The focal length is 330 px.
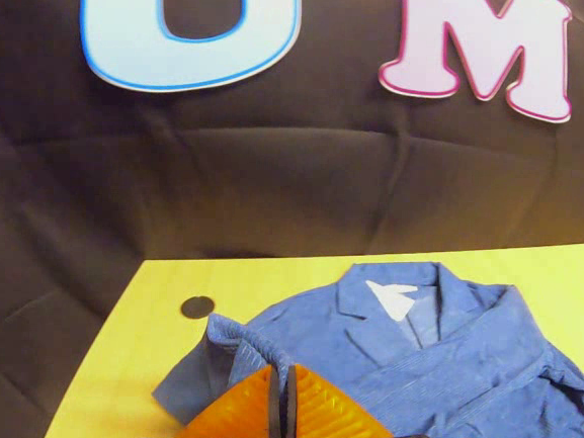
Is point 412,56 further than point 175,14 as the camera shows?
Yes

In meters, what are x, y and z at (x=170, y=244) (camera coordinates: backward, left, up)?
(-0.551, 0.218, -0.048)

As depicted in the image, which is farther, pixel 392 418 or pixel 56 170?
pixel 56 170

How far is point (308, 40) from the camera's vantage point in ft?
1.174

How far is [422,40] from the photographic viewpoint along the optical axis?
353mm

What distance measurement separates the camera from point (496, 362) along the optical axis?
0.969 ft

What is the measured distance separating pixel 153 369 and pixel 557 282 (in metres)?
0.709

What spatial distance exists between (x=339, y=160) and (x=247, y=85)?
18.0 cm

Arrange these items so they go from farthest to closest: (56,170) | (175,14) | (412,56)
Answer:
(56,170)
(412,56)
(175,14)

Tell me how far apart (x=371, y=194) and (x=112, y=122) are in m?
0.415

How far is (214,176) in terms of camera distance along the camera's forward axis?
47.3 centimetres

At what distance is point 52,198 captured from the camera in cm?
45.6

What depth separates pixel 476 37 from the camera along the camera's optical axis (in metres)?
0.340

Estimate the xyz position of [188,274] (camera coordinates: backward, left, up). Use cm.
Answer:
(-53.4, 17.9, -10.8)

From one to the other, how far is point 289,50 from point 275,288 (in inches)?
15.53

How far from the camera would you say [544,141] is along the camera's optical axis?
0.429 metres

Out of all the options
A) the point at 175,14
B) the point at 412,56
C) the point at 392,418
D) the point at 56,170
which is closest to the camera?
the point at 392,418

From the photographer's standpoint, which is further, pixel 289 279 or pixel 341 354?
pixel 289 279

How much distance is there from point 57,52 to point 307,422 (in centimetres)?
54.0

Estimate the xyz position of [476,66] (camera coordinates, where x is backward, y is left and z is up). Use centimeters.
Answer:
(-36.9, -26.7, 26.1)

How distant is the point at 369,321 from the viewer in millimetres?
406

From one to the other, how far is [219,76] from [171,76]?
6.3 centimetres

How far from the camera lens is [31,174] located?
419 millimetres
